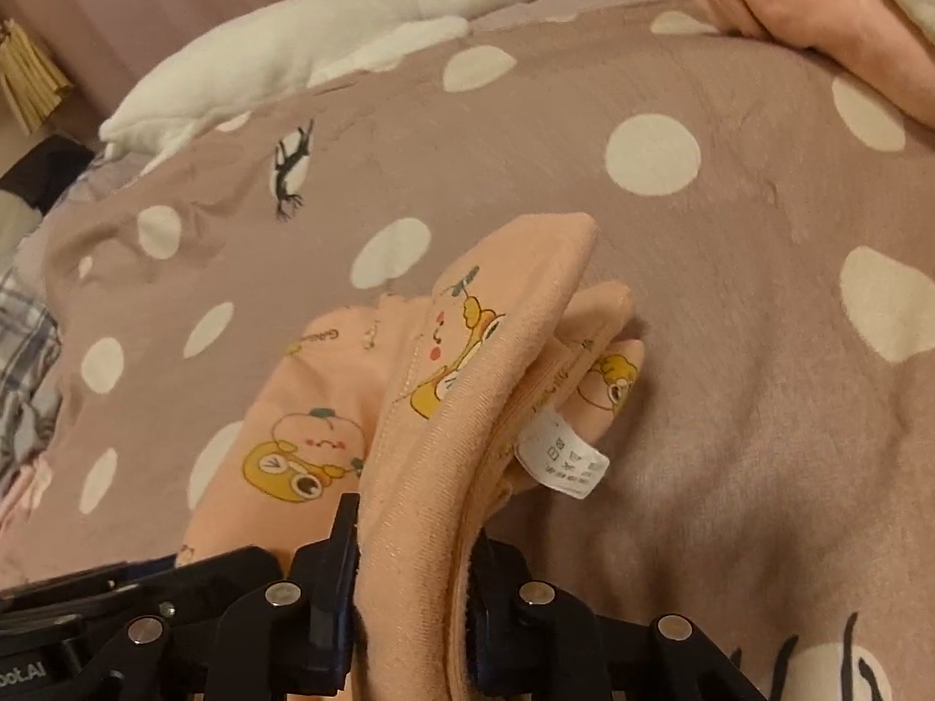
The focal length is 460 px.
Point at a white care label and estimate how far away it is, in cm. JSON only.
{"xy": [550, 452], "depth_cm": 11.2}
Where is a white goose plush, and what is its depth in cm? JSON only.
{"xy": [294, 45], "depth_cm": 45.7}
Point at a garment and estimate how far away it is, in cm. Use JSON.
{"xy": [484, 371], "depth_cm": 9.3}
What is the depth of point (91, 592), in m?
0.136
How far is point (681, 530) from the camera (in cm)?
13.4
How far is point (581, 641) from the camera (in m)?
0.064
